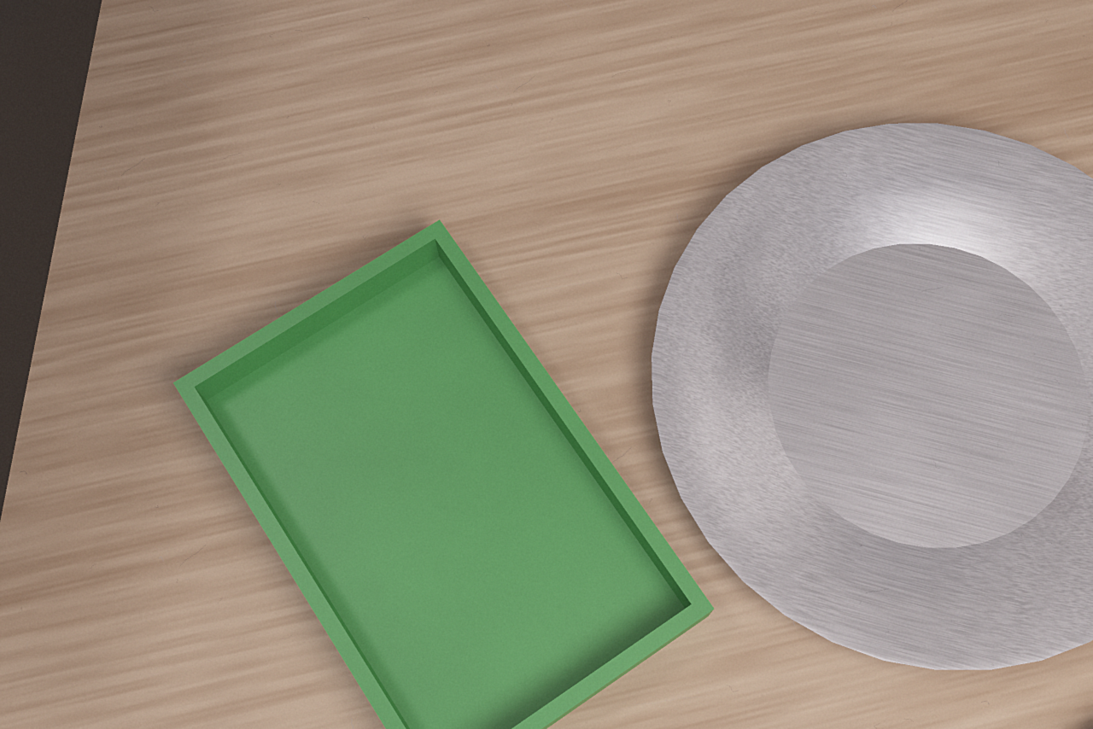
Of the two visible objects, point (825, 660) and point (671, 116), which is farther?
point (671, 116)

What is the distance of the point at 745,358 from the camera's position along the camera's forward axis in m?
0.513

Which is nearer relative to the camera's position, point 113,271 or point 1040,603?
point 1040,603

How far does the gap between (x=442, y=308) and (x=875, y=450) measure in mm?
172

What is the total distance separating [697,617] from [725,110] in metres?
0.209

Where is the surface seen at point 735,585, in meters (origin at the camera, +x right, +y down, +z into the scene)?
(0.069, 0.080, 0.495)

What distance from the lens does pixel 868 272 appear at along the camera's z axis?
0.527 m

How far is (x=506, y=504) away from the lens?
50.2 cm

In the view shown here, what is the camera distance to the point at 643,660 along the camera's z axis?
479 millimetres

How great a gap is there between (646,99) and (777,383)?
13.1 cm

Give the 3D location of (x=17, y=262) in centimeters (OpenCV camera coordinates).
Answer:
(-19.6, -3.8, 50.5)

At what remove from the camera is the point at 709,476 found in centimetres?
49.2

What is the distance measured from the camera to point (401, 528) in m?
0.499

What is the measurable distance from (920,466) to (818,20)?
19.3cm

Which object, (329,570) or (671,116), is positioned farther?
(671,116)

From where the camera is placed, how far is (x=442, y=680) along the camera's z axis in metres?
0.483

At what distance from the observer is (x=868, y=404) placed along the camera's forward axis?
51.1cm
